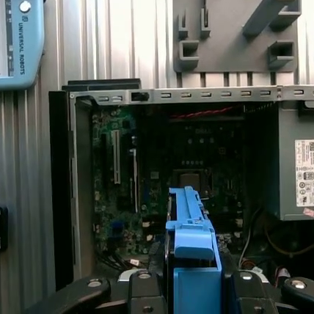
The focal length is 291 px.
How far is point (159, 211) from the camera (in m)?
0.474
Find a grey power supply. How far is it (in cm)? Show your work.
Pixel: (311, 168)
Edge pixels: (301, 219), (302, 110)
Size in the image = √((302 - 301)² + (219 - 110)²) = 109 px
Real size ≈ 12.7 cm
Depth = focal length × real size / size in the image = 291 × 12.7 / 109 = 33.9 cm
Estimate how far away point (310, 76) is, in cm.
49.1
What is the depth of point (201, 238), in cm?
13.3
